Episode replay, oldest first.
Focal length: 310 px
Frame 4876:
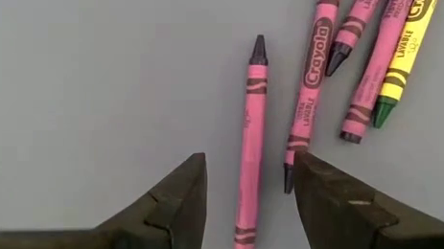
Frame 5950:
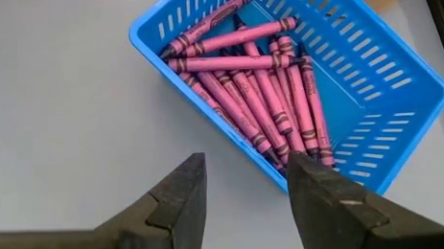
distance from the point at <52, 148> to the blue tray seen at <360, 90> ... 208 millimeters
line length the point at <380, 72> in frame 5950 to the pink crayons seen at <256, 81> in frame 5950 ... 80 millimeters
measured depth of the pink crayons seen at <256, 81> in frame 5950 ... 207 millimeters
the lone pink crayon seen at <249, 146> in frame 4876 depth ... 121 millimeters
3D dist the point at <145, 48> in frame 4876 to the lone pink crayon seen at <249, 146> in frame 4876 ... 59 millimeters
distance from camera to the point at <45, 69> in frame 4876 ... 131 millimeters
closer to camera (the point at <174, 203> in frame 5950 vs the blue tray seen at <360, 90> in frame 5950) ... the point at <174, 203> in frame 5950
